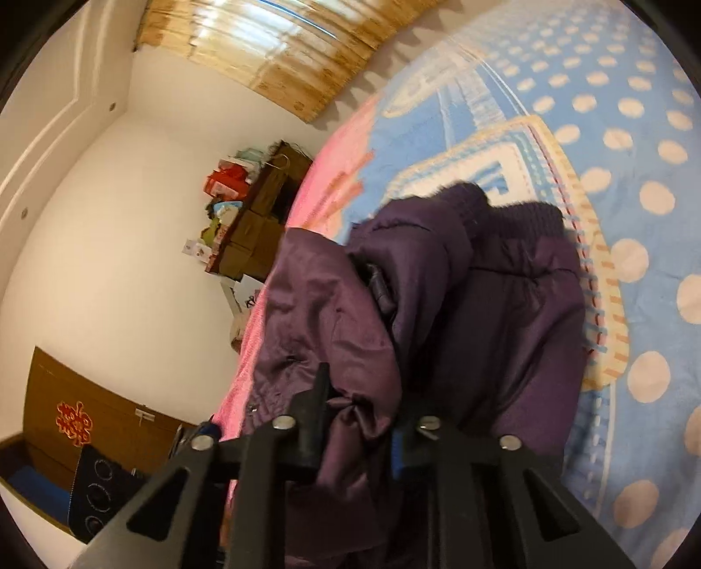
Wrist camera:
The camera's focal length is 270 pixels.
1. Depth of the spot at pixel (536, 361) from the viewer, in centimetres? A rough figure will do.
11
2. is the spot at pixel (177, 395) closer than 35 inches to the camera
no
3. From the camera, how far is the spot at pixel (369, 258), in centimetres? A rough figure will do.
12
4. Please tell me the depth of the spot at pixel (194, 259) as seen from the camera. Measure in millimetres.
1861
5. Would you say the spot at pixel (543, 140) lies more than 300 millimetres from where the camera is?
no
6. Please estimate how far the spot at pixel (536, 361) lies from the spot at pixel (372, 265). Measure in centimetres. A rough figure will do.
10
